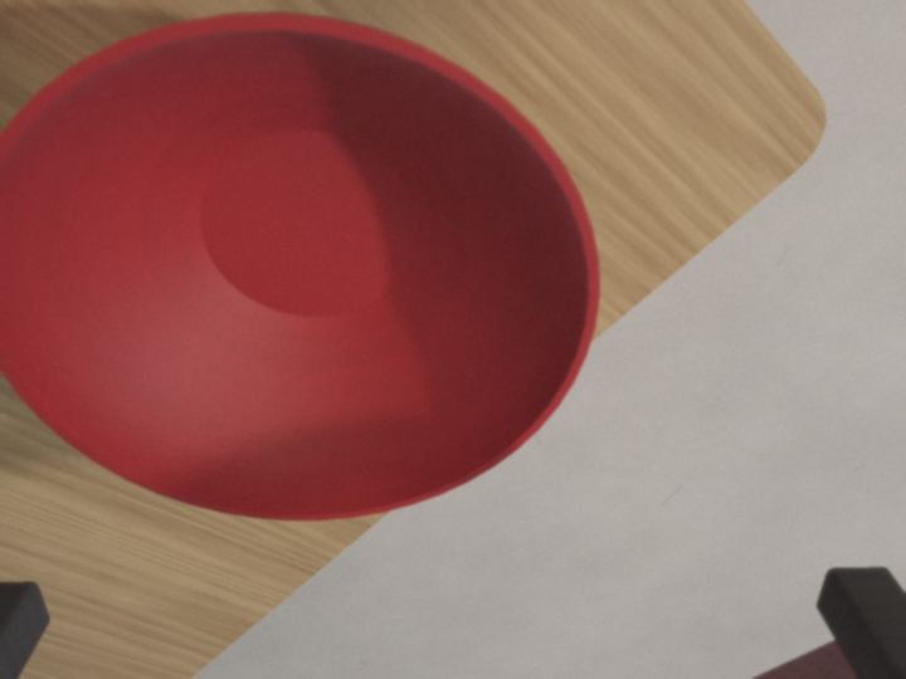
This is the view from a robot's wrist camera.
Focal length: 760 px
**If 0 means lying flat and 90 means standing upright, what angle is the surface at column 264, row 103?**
39 degrees

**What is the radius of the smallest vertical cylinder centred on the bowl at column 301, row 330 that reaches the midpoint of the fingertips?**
2.8 cm

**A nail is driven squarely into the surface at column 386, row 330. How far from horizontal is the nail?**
54 degrees

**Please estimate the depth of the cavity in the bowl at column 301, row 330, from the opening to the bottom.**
2.9 cm

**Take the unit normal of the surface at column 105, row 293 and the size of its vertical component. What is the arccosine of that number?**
45 degrees

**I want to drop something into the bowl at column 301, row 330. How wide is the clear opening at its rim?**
8.9 cm

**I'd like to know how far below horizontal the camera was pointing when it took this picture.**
51 degrees

